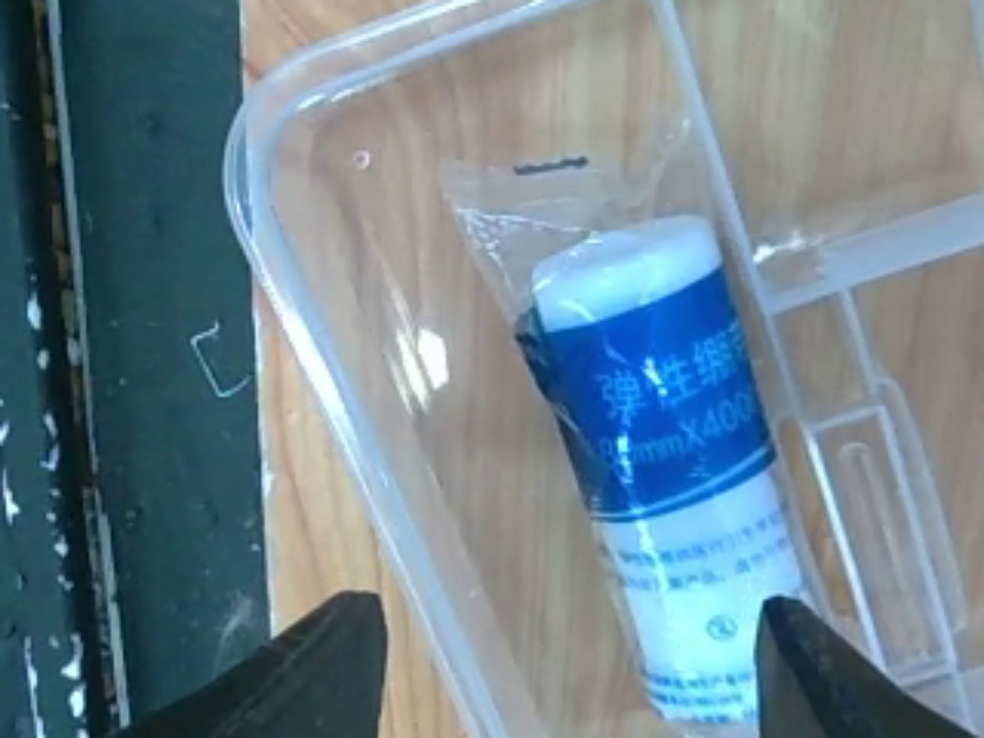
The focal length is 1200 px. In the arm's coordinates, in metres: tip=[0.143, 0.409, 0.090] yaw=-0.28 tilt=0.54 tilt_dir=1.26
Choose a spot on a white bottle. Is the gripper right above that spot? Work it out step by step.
White bottle: at (638, 361)
Spot straight below the gripper: (572, 487)
Gap right in the picture ≈ 0.010 m
Gap up in the picture ≈ 0.023 m
Picture right, in the arm's axes = (cos(yaw), sin(yaw)) = (cos(-0.28), sin(-0.28)) = (0.961, -0.276)
Picture up, in the arm's axes = (-sin(yaw), cos(yaw)) = (0.276, 0.961)
Move = gap right · picture right + gap up · picture up = 0.010 · (0.961, -0.276) + 0.023 · (0.276, 0.961) = (0.016, 0.019) m
Goal = tip + move = (0.143, 0.409) + (0.016, 0.019) = (0.159, 0.428) m
Distance to move = √(0.016² + 0.019²) = 0.025 m
Lined up (within 0.02 m)? 0.025 ≥ 0.02, so no
